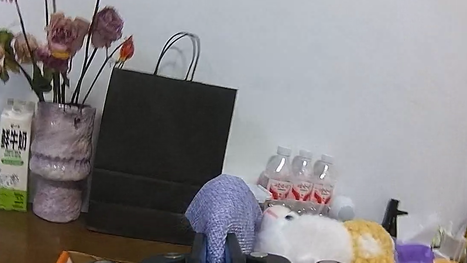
- the black paper bag located at <163, 158> width (real): 0.251 metres
- closer one (the plush sheep located at <326, 239>, the milk carton located at <13, 155>): the plush sheep
- viewer distance to the black paper bag located at <163, 158>: 0.617 metres
